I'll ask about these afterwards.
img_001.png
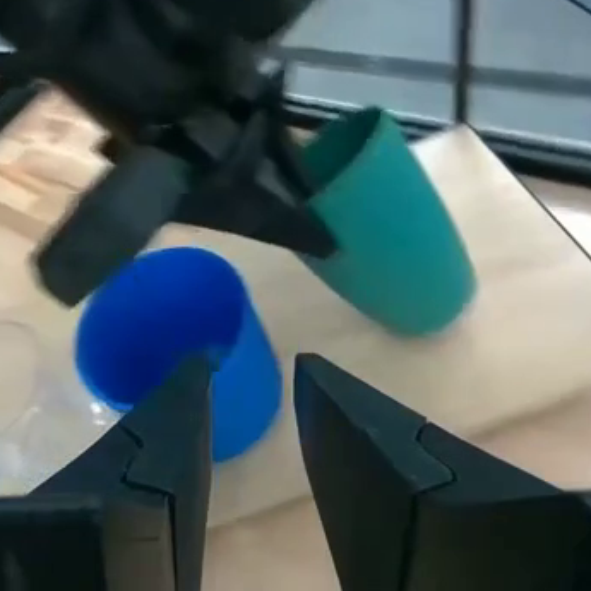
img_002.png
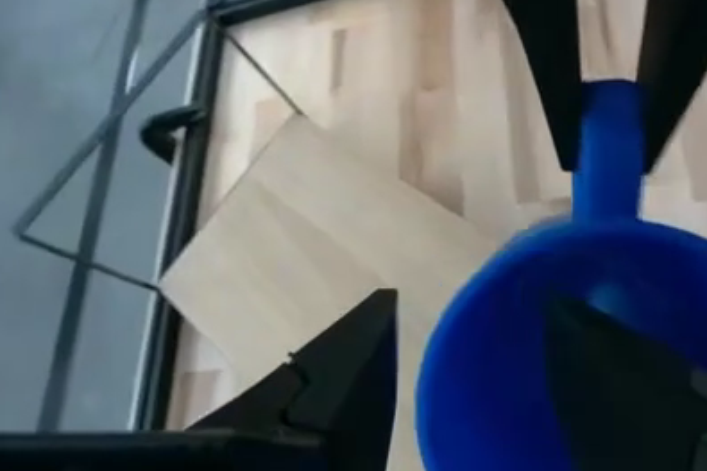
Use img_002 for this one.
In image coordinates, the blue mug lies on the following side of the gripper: right.
